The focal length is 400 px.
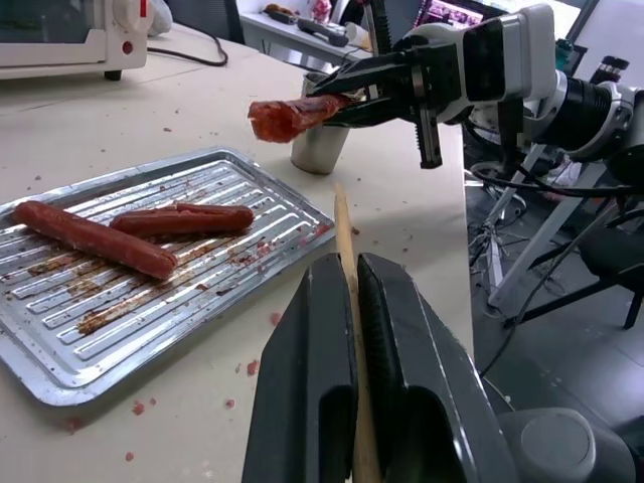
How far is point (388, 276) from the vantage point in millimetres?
80

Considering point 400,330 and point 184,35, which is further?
point 184,35

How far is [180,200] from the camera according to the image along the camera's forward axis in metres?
0.295

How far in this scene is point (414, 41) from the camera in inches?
10.18

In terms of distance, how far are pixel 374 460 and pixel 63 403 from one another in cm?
14.1

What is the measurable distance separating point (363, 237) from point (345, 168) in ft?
0.463

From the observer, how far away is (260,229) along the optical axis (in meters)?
0.293

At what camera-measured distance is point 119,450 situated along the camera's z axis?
0.154 meters

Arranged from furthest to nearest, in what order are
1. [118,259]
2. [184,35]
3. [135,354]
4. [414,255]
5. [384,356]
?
[184,35], [414,255], [118,259], [135,354], [384,356]

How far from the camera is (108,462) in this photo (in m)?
0.149

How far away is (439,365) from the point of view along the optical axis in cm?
6.3

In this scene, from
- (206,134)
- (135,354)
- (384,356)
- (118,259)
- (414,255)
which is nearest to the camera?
(384,356)

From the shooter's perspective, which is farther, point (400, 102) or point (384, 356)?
point (400, 102)

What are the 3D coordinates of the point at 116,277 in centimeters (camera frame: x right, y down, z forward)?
(-11.2, 1.7, 21.8)

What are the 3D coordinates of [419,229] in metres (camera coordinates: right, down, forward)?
(0.091, -0.015, 0.362)

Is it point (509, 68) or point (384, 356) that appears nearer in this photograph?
point (384, 356)

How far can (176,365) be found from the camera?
191 mm

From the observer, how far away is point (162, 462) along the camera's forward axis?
0.155 meters

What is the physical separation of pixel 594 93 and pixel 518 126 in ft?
0.459

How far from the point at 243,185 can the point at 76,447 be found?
22.4 centimetres

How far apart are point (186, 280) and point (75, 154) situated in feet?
0.542

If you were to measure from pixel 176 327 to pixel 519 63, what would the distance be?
9.00 inches

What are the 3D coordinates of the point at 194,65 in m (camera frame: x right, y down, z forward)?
(-0.187, -0.272, 0.592)
